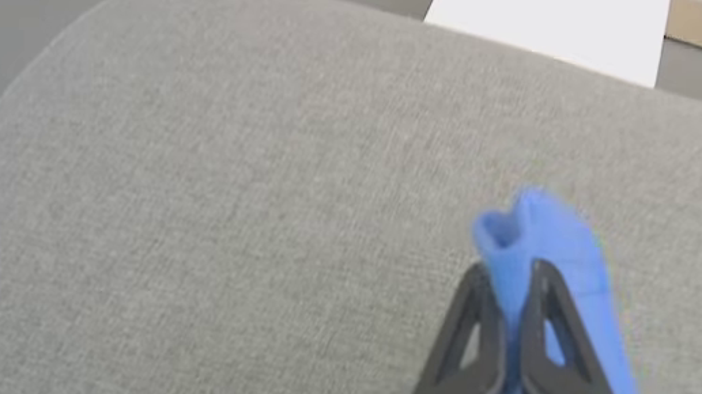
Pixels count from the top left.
I want to know how far the cushion at (x=95, y=313) is from the camera.
Answer:
25.4 cm
I want to know how far the spot at (x=238, y=151) is from the camera.
Answer:
28.9 cm
I want to know how far the spot at (x=430, y=231) is from the camera.
Answer:
25.8 cm
I want to know how far the spot at (x=487, y=192) is from the camera.
Answer:
26.7 cm
I want to know how far the spot at (x=502, y=72) is from the camera.
Answer:
30.7 cm
I want to know how far the spot at (x=293, y=174) is from the camera.
Answer:
27.9 cm
